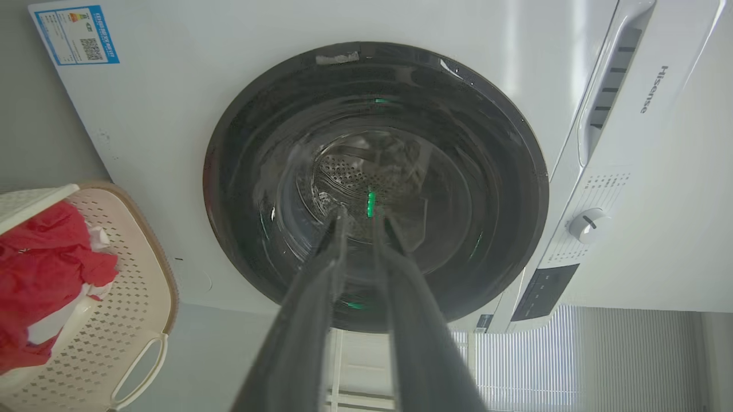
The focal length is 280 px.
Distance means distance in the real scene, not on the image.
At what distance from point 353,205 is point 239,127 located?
0.738 feet

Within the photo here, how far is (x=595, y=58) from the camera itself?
0.320 m

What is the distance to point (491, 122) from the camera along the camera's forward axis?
0.335 metres

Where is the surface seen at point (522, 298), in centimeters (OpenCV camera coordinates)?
(33.3, 21.2, 58.4)

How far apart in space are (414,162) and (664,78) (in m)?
0.332

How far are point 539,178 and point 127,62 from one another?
578 mm

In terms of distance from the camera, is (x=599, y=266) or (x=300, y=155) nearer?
(x=300, y=155)

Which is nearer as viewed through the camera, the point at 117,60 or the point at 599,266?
the point at 117,60

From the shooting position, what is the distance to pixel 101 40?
1.168 ft

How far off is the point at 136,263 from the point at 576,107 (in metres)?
0.705

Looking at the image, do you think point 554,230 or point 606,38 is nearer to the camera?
point 606,38

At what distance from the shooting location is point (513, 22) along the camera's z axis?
0.977ft

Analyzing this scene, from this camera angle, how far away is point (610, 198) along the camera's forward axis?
44.1 cm

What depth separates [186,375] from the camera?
72.5 cm

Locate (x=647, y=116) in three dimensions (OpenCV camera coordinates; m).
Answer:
(0.382, -0.110, 0.359)

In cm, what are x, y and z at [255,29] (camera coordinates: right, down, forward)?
(-13.0, -20.1, 32.9)

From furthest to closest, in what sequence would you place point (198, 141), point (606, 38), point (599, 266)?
point (599, 266)
point (198, 141)
point (606, 38)

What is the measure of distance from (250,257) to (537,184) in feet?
1.514

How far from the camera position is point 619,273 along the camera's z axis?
1.972 ft

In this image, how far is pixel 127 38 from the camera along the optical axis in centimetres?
35.1

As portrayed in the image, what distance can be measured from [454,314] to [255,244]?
373 millimetres

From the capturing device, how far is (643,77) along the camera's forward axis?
0.330 meters

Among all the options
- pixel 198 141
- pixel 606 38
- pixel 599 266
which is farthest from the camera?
pixel 599 266
